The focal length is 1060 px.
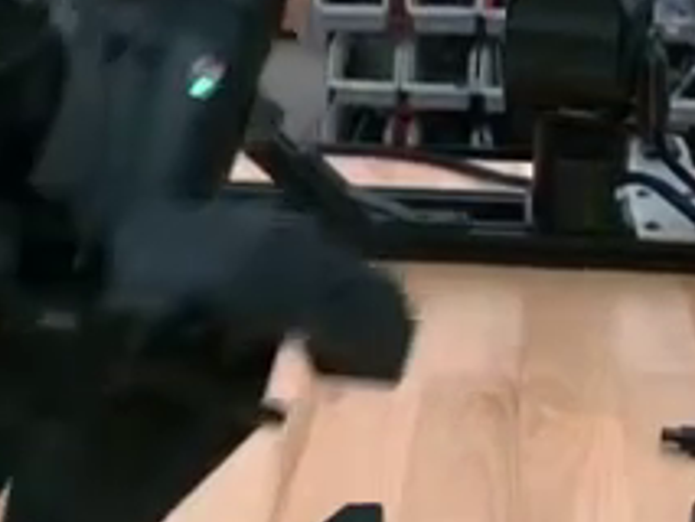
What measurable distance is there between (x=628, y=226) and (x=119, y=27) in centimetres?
45.0

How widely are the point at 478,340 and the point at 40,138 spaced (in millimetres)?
357

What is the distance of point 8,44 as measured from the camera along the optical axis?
0.216 metres

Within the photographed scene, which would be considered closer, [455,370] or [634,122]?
[455,370]

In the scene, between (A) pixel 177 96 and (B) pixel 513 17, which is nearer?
(A) pixel 177 96

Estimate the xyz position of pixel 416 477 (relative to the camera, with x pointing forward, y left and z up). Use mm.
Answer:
(438, -29, -92)

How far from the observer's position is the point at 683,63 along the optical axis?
82.73 inches

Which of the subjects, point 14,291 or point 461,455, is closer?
point 14,291

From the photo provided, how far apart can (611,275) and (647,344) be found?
0.083m

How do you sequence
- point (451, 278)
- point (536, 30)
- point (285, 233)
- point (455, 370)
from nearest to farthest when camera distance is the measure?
point (285, 233) → point (455, 370) → point (536, 30) → point (451, 278)

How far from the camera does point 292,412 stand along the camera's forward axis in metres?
0.486

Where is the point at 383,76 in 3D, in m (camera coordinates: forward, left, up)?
(2.315, -0.082, 0.390)

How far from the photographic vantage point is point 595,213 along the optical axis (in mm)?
622

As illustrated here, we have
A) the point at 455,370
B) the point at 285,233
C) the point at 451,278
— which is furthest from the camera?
the point at 451,278

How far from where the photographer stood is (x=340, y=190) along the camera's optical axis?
2.090 feet

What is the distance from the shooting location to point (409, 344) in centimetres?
20.4

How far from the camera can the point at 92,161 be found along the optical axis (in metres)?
0.222

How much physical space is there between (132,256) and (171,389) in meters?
0.029

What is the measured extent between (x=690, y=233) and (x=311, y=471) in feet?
0.996

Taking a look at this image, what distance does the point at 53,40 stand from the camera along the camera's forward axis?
0.223m

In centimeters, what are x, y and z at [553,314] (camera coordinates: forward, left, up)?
(57.1, -11.3, -3.0)

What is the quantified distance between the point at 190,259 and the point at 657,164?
20.80 inches

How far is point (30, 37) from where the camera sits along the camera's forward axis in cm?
22.0
